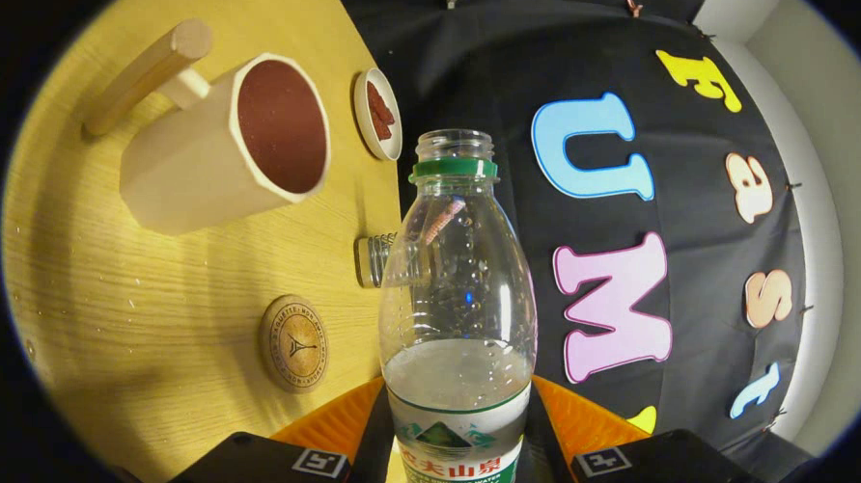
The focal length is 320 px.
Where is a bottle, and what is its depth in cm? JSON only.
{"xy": [457, 321], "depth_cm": 9.9}
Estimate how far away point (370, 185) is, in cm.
53.1
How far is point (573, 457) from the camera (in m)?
0.067
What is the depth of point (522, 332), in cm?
10.5
